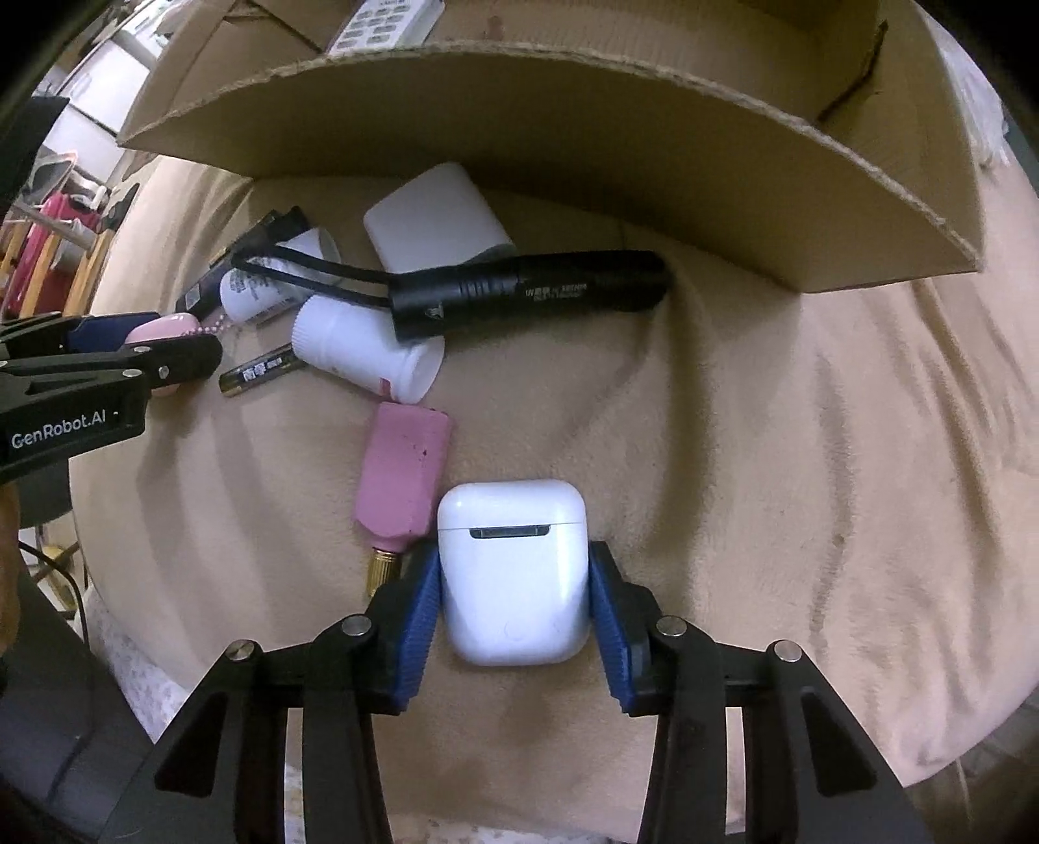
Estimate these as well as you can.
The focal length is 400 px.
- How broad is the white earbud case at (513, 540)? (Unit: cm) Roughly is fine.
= 4
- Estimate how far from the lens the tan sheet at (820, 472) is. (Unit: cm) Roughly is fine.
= 11
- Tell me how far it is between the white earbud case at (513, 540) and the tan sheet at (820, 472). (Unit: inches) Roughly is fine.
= 4
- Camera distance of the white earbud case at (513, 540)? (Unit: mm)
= 105
